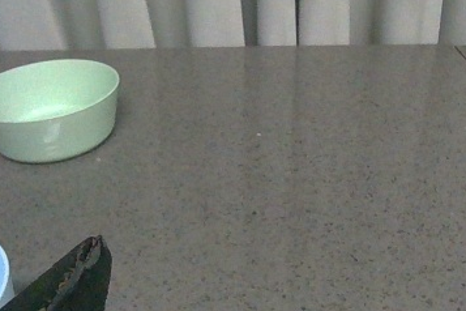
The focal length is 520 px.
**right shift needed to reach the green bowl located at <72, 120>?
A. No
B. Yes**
A. No

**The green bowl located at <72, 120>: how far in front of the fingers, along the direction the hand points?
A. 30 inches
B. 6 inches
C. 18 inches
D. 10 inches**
D. 10 inches

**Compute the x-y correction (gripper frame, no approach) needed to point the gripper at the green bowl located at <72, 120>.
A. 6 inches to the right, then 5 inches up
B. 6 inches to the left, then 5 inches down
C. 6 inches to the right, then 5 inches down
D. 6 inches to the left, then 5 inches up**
B. 6 inches to the left, then 5 inches down

